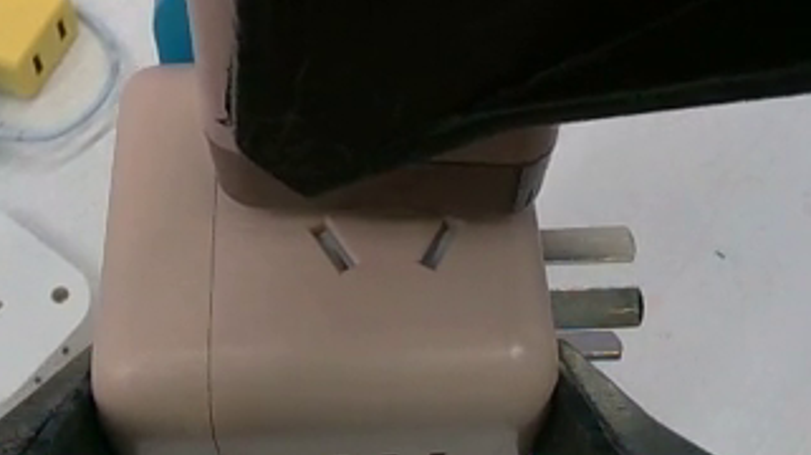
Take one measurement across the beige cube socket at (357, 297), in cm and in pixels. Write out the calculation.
Physical span ≈ 5.4 cm
Edges: (102, 297), (546, 297)
Span in the image = 546 - 102 = 444 px
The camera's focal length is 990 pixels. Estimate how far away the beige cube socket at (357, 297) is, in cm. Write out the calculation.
Depth = focal length * physical span / span in the image = 990 * 5.4 / 444 = 12.0 cm
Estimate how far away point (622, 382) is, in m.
0.34
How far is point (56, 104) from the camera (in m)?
0.38
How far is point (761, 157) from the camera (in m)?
0.39
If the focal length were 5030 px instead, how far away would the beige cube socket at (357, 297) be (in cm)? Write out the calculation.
Depth = focal length * physical span / span in the image = 5030 * 5.4 / 444 = 61.2 cm
